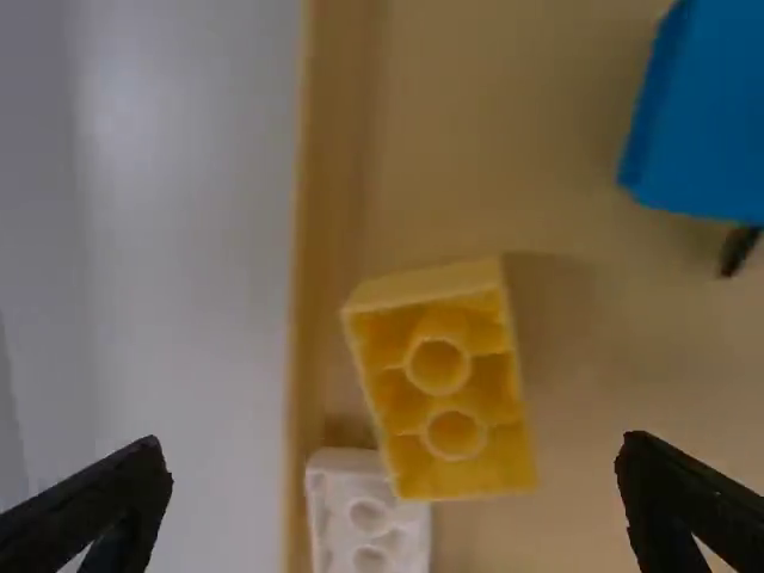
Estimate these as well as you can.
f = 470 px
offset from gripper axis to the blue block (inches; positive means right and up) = (+1.8, +2.4)
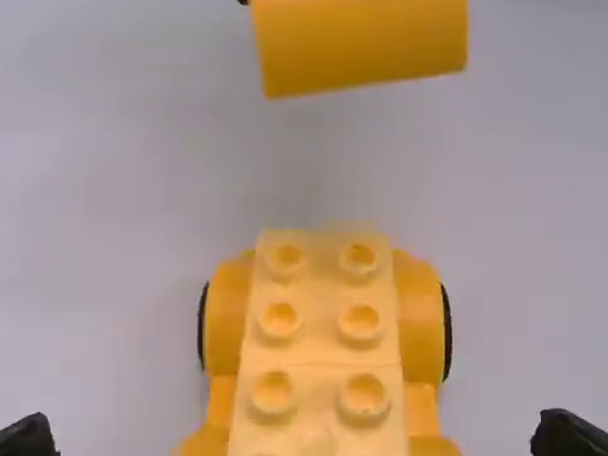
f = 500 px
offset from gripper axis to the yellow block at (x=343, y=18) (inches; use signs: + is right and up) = (+0.3, +2.9)
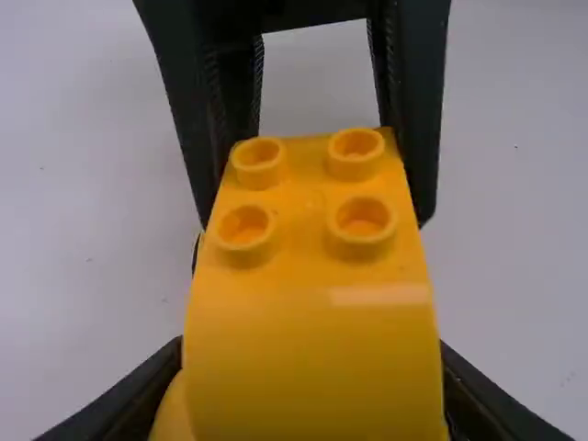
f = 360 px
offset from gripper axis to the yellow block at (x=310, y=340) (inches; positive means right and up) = (+0.0, +1.5)
